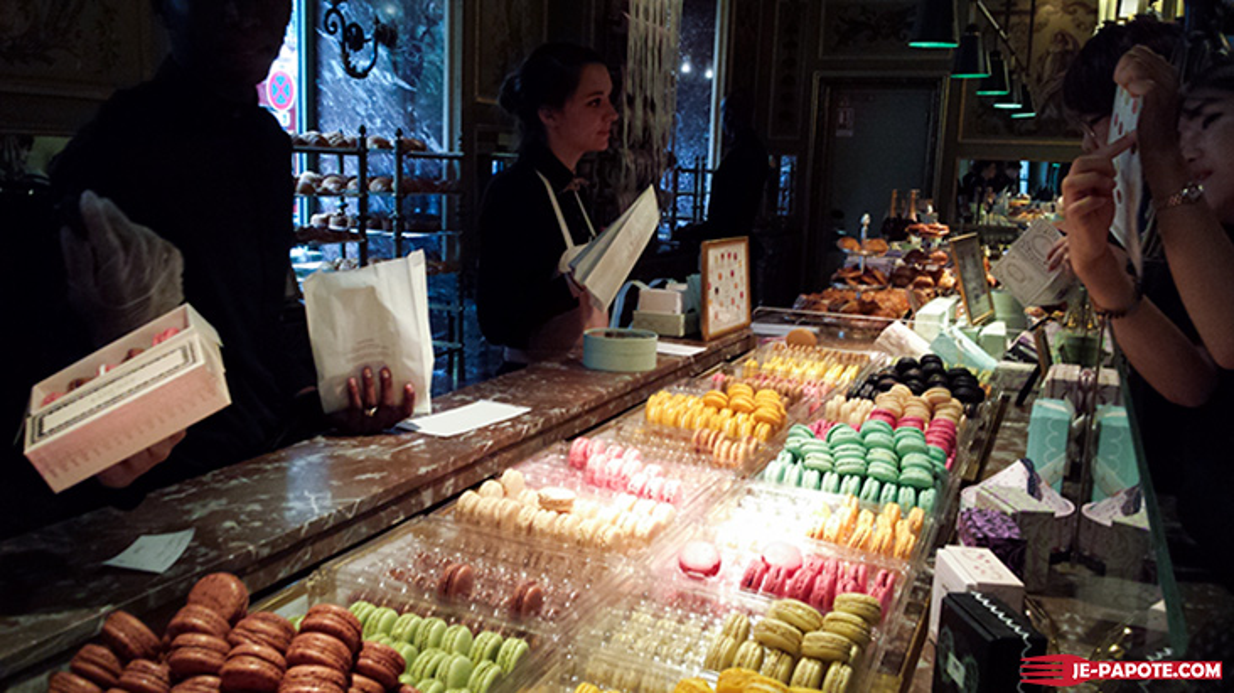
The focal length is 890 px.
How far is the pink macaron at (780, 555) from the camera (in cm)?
157.6
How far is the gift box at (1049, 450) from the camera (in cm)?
192.0
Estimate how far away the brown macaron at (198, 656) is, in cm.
105.9
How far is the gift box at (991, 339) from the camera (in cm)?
351.2
